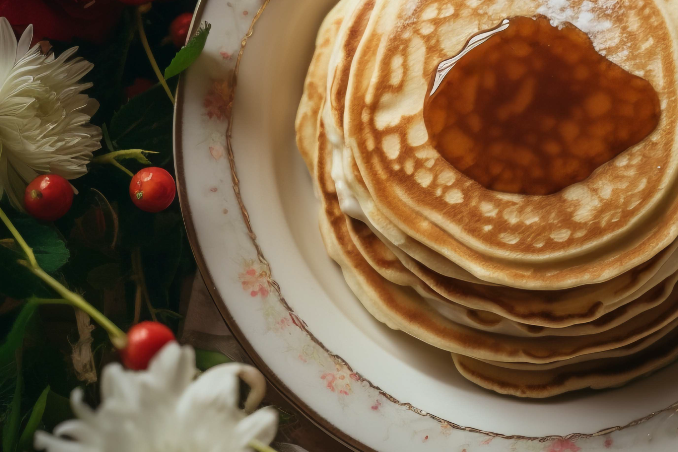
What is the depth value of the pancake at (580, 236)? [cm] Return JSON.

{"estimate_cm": 39.8}

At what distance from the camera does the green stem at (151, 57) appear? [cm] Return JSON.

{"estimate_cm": 43.6}

